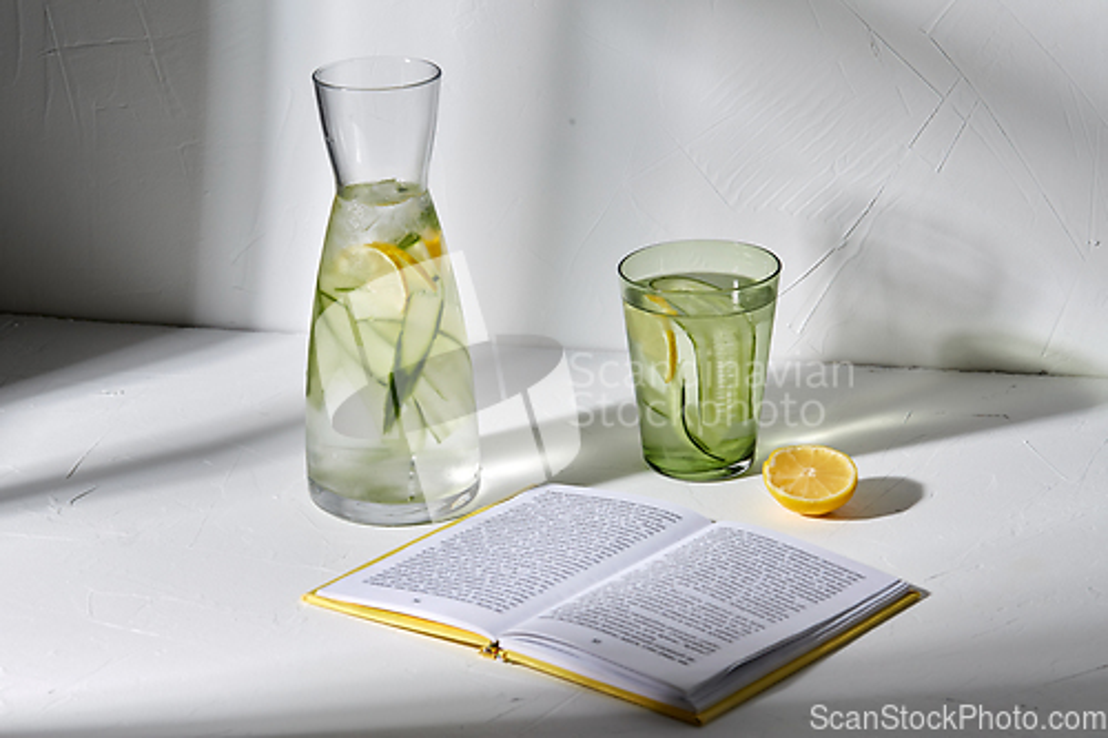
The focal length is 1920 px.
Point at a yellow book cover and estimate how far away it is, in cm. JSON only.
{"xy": [623, 597], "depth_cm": 96.6}
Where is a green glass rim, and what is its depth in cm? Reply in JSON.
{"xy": [694, 242], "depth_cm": 116.2}
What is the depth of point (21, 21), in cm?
128.5
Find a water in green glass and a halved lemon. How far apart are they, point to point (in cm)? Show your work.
Water in green glass: pixel (699, 371), depth ≈ 109.8 cm
Halved lemon: pixel (809, 477), depth ≈ 108.0 cm
Offset in the image plane ≈ 8.6 cm
Depth offset = 109.8 − 108.0 = 1.8 cm
Total distance = √(offset in the image plane² + depth offset²) = √(8.6² + 1.8²) = 8.8 cm
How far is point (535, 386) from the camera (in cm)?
125.6
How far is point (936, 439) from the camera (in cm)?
115.7
